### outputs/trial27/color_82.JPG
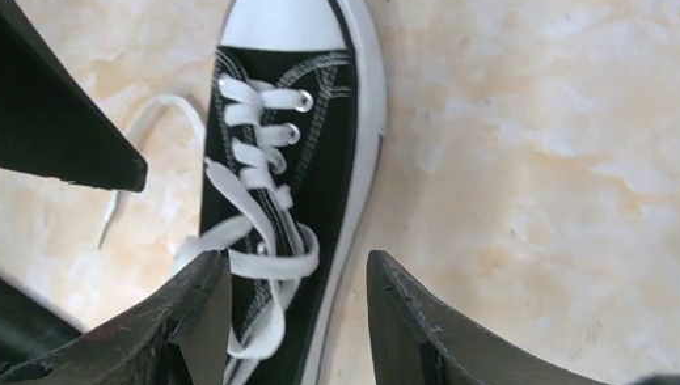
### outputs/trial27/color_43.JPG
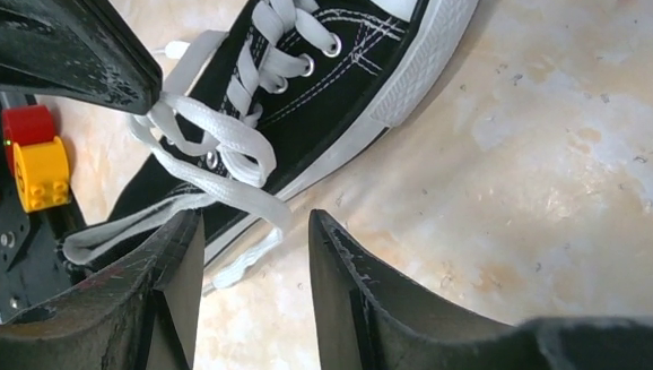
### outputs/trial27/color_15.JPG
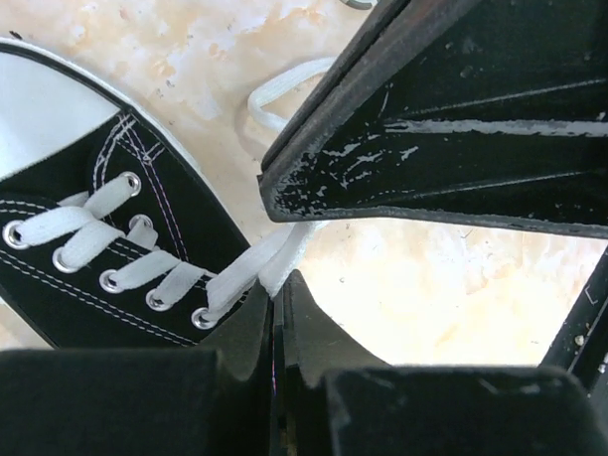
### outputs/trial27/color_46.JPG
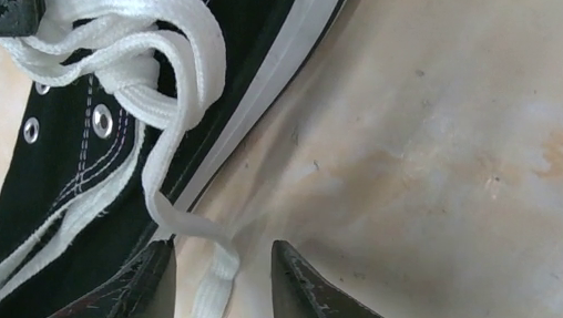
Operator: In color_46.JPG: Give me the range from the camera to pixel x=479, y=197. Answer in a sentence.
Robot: Along the camera's viewing axis, pixel x=479, y=197 is 13 centimeters out.
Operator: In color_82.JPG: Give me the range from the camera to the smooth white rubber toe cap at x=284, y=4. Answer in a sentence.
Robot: The smooth white rubber toe cap at x=284, y=4 appears at a camera distance of 26 centimeters.
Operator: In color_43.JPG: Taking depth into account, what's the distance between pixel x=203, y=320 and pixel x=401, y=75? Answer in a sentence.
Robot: The actual distance between pixel x=203, y=320 and pixel x=401, y=75 is close to 18 centimeters.
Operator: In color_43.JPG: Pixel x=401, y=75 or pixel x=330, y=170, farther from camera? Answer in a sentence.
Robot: Between pixel x=401, y=75 and pixel x=330, y=170, the object deeper in the scene is pixel x=330, y=170.
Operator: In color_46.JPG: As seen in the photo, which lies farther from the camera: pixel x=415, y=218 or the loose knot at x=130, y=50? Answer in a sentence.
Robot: Measured from the camera, the farther of pixel x=415, y=218 and the loose knot at x=130, y=50 is pixel x=415, y=218.
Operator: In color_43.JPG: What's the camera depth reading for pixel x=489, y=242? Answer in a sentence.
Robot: The camera is separated from pixel x=489, y=242 by 19 centimeters.
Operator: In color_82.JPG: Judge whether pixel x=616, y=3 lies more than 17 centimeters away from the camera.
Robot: yes
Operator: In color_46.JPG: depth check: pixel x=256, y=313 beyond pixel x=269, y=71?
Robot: yes
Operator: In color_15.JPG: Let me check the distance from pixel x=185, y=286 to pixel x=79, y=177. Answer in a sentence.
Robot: The distance from pixel x=185, y=286 to pixel x=79, y=177 is 6 centimeters.
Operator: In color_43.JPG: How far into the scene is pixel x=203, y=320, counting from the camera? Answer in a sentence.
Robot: In camera coordinates, pixel x=203, y=320 has a depth of 28 centimeters.
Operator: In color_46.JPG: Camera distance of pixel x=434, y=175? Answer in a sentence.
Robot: The distance between the camera and pixel x=434, y=175 comes out to 14 centimeters.
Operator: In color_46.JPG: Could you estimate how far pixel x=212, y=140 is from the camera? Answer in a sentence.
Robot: The distance from the camera to pixel x=212, y=140 is 14 centimeters.
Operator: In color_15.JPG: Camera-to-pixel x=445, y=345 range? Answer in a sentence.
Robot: The range from the camera to pixel x=445, y=345 is 25 centimeters.
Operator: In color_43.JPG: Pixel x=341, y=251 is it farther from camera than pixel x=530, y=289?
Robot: no
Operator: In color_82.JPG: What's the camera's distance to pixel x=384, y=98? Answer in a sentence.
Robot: The photo places pixel x=384, y=98 at a depth of 27 centimeters.
